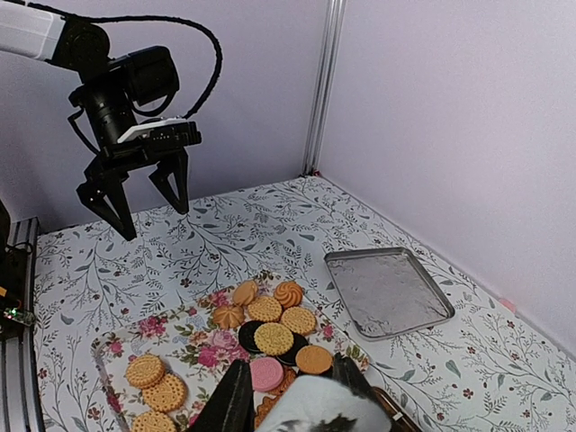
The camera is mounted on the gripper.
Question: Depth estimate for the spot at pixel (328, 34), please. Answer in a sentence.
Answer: The camera is separated from the spot at pixel (328, 34) by 0.69 m.

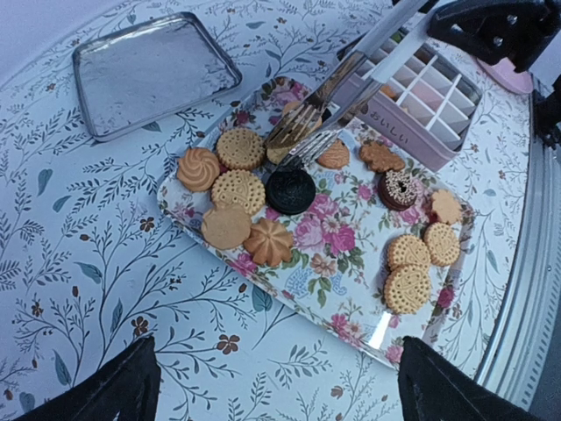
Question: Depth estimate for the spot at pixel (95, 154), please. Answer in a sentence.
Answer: The camera is separated from the spot at pixel (95, 154) by 0.27 m.

